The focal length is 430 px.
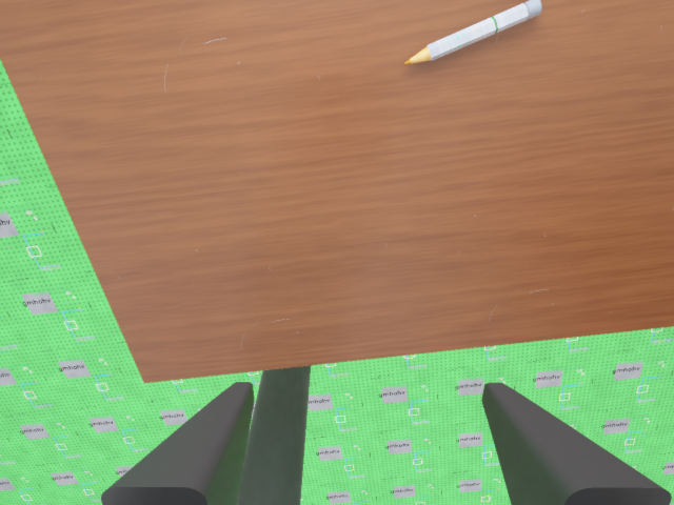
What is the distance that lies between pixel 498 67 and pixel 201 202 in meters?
0.242

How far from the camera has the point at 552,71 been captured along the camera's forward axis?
30.2cm

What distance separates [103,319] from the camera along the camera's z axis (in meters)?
1.277

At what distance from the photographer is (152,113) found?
0.314 metres

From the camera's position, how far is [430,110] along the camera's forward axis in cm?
31.4

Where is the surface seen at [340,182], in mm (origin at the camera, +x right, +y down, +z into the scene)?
(3, -55, 338)

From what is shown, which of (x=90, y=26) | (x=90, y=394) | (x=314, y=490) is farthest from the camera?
(x=314, y=490)

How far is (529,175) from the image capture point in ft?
1.101

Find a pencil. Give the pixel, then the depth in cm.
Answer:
(478, 32), 28.2 cm

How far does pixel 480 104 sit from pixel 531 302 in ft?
0.603

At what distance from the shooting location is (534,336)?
405mm

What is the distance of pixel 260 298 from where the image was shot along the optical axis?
0.386 meters

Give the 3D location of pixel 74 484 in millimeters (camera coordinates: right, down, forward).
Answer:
(-979, 865, 1611)

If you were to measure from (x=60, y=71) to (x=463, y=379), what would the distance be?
134.7cm

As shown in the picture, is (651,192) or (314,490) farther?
(314,490)

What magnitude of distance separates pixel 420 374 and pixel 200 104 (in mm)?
1227

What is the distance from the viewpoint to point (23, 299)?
124.5 centimetres

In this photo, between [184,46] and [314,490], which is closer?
[184,46]
